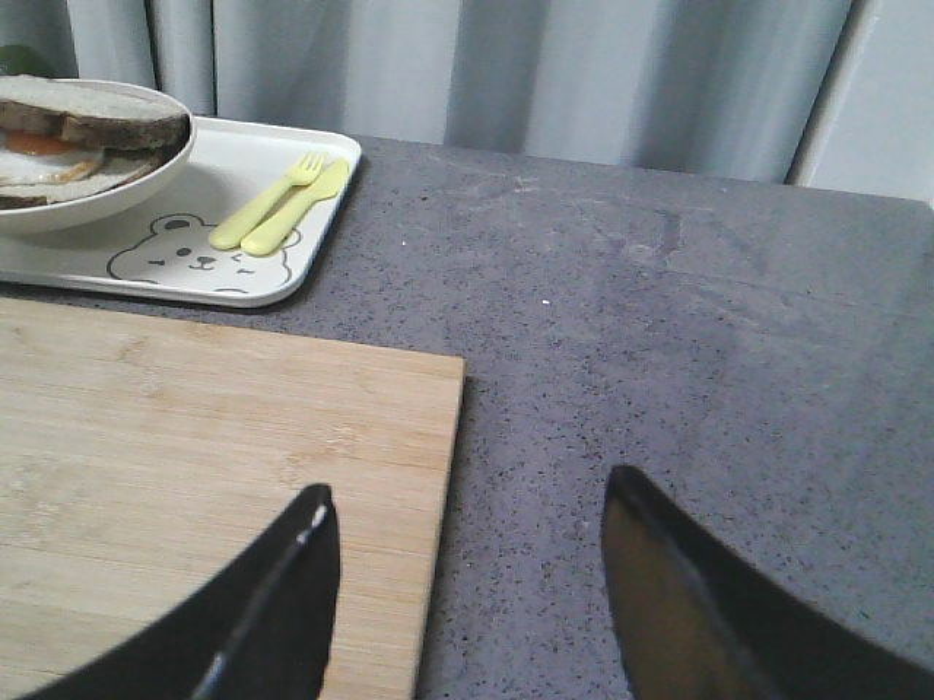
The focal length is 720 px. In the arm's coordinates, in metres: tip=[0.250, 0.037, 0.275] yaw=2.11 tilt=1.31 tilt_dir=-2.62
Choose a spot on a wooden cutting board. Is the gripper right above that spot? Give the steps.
Wooden cutting board: at (161, 436)
Where the gripper would land: below the picture
Gap right in the picture ≈ -0.135 m
Gap up in the picture ≈ 0.167 m
Picture right, in the arm's axes = (cos(yaw), sin(yaw)) = (cos(2.11), sin(2.11)) = (-0.513, 0.858)
Picture up, in the arm's axes = (-sin(yaw), cos(yaw)) = (-0.858, -0.513)
Move = gap right × picture right + gap up × picture up = -0.135 × (-0.513, 0.858) + 0.167 × (-0.858, -0.513) = (-0.074, -0.202) m
New position = tip + move = (0.250, 0.037) + (-0.074, -0.202) = (0.176, -0.165) m
Length of the move = √((-0.074)² + (-0.202)²) = 0.215 m
Lined up (within 0.02 m)? 0.215 ≥ 0.02, so no
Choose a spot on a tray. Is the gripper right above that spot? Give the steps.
Tray: at (153, 241)
Where the gripper would land: below the picture
Gap right in the picture ≈ -0.205 m
Gap up in the picture ≈ 0.359 m
Picture right, in the arm's axes = (cos(yaw), sin(yaw)) = (cos(2.11), sin(2.11)) = (-0.513, 0.858)
Picture up, in the arm's axes = (-sin(yaw), cos(yaw)) = (-0.858, -0.513)
Move = gap right × picture right + gap up × picture up = -0.205 × (-0.513, 0.858) + 0.359 × (-0.858, -0.513) = (-0.203, -0.360) m
New position = tip + move = (0.250, 0.037) + (-0.203, -0.360) = (0.047, -0.323) m
Length of the move = √((-0.203)² + (-0.360)²) = 0.413 m
Lined up (within 0.02 m)? 0.413 ≥ 0.02, so no
